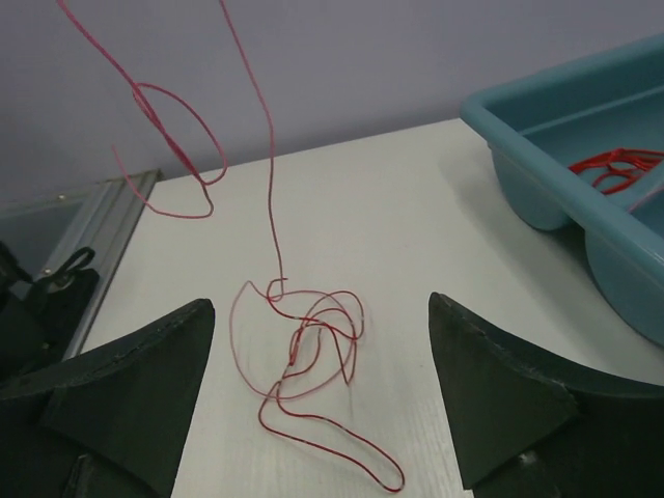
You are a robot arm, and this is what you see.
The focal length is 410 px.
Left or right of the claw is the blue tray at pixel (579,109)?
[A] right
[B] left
A
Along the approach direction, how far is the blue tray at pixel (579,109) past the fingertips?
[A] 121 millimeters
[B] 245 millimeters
B
